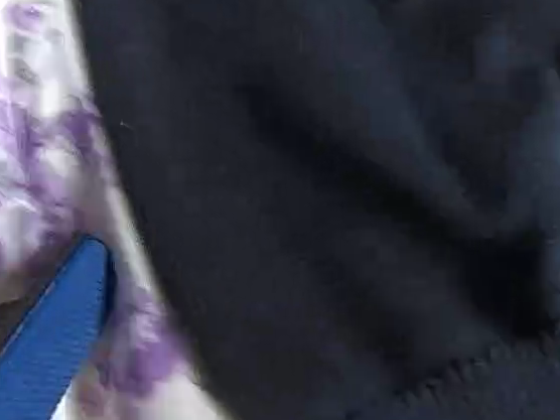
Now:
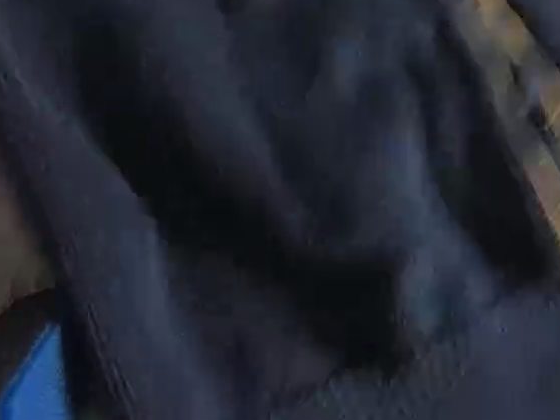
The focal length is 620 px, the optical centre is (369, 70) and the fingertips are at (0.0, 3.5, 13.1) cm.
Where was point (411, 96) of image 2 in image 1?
[559, 81]
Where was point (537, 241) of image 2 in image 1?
out of view
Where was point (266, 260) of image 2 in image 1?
[421, 242]
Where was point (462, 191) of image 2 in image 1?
out of view
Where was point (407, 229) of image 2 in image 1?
[558, 206]
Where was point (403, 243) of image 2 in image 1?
[554, 220]
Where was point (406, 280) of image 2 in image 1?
[557, 255]
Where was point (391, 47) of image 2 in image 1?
[539, 37]
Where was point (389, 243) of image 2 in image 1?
[539, 220]
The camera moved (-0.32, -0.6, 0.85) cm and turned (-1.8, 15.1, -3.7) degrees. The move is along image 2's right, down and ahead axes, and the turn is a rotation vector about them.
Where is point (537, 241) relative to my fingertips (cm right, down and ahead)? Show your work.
Match in image 1: out of view, so can't triangulate
Depth by eye: about 15.7 cm
Right of the camera: about 4.5 cm
Down from the camera: about 4.6 cm
From the fingertips = (right, down, depth) - fingertips = (4.5, 4.6, 15.7) - (0.0, 3.5, 13.1) = (4.5, 1.1, 2.6) cm
Between the fingers? no
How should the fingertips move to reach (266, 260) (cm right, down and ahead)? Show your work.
Match in image 1: (421, 242)
Lens distortion: small
Without the rotation = (421, 242) rotated by (1.8, -15.1, 3.7) degrees = (246, 221)
Disparity in y = 221 - 260 = -39 px
Pixels from centre = 221 - 70 = 151 px
Depth = (focal length * move down - pixels from centre * move ahead) / disparity = (620 * (-0.6) - 151 * 0.85) / (-39) = (-372 - 128.35) / (-39) = -500.35 / (-39) = 12.8 cm
Right of the camera: about -2.2 cm
Down from the camera: about 4.1 cm
From the fingertips = (right, down, depth) - fingertips = (-2.2, 4.1, 12.8) - (0.0, 3.5, 13.1) = (-2.2, 0.6, -0.3) cm
Between the fingers? maybe
